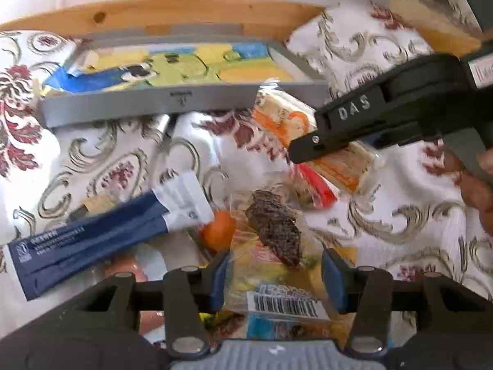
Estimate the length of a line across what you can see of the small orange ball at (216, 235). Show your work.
Real size ≈ 3.2 cm
Edges: (206, 248), (232, 218)
Size in the image = √((232 − 206)² + (248 − 218)²) = 40 px
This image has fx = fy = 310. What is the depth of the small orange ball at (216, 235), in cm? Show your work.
Distance from the camera = focal length × real size / size in the image = 310 × 3.2 / 40 = 24.8 cm
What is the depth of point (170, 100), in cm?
30.6
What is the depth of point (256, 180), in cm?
29.8
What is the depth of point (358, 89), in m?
0.136
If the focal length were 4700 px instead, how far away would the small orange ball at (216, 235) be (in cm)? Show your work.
Distance from the camera = focal length × real size / size in the image = 4700 × 3.2 / 40 = 376.0 cm
